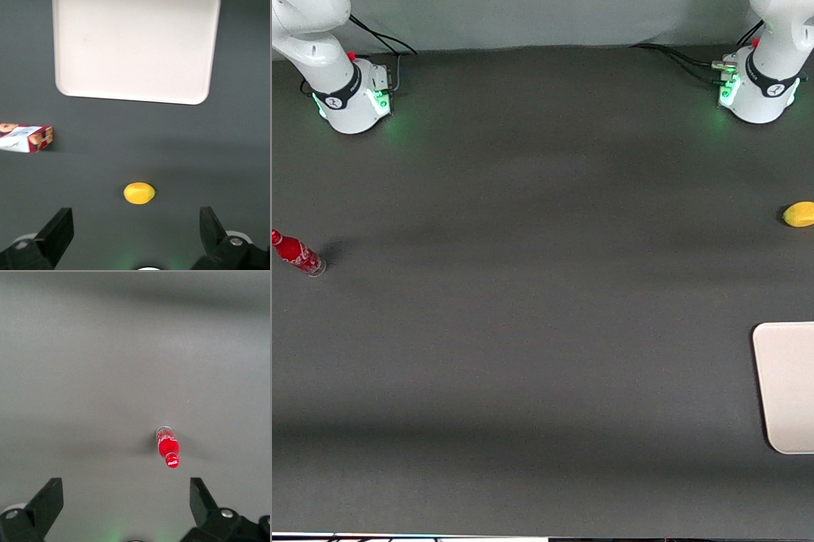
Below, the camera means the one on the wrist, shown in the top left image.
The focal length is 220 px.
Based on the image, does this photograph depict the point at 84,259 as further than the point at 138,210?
Yes

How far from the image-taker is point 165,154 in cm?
58.6

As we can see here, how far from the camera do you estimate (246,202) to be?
0.600 m

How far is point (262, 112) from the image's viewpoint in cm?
53.7

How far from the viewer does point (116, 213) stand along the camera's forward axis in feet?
2.114

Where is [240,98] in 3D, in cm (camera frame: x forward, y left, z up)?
(53.3, -26.7, 9.3)

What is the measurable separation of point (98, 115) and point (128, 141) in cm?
10.4

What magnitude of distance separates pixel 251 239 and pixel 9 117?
2.539 feet

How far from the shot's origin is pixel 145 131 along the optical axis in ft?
1.889

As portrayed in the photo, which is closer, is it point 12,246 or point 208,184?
point 12,246

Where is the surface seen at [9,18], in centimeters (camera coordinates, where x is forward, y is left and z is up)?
(53.9, 29.4, 27.5)

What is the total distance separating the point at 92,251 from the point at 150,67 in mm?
576

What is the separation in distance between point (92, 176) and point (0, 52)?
1.269 feet

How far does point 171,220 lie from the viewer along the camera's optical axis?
634 millimetres

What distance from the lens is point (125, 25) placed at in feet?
1.702

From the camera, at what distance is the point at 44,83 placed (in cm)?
56.9

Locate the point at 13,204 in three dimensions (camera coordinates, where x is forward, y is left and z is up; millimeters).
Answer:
(665, 357, -205)

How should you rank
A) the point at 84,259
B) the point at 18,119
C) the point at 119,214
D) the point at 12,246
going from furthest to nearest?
the point at 84,259 > the point at 119,214 > the point at 18,119 > the point at 12,246

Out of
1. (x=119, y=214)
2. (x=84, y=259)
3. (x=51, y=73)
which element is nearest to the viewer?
(x=51, y=73)

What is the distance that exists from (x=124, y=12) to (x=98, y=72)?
0.149 metres

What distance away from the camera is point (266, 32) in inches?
19.43

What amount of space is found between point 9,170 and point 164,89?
48.7cm

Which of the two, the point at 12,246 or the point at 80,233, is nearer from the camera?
the point at 12,246
